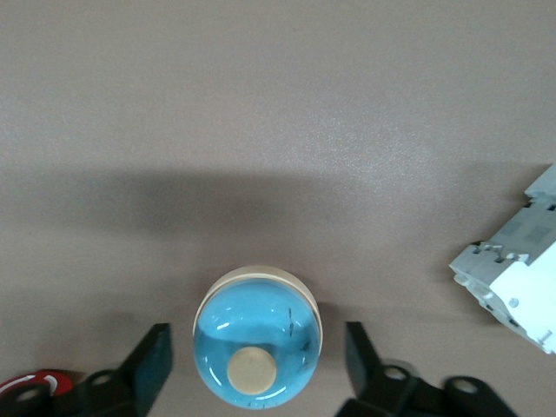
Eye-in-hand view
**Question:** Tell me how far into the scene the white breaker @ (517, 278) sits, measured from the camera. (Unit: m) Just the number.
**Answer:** 0.134

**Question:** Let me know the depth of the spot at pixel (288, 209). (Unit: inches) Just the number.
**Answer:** 6.6

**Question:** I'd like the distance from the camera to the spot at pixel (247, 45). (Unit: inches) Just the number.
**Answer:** 6.2

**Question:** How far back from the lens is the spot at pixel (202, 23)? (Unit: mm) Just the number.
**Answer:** 158

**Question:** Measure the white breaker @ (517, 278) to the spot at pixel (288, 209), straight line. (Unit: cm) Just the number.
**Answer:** 10.1

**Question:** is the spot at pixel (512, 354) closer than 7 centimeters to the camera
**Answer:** no

